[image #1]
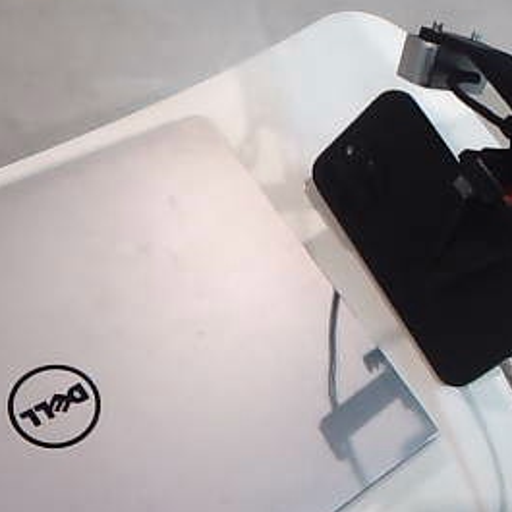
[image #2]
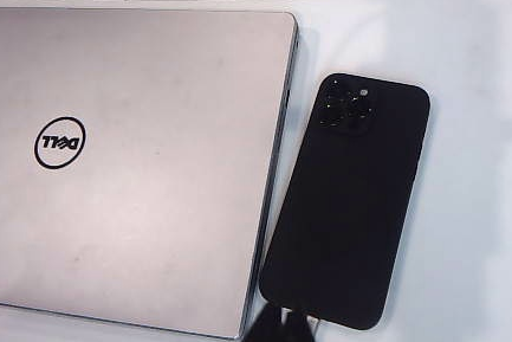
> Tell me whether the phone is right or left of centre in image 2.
right
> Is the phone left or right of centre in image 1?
right
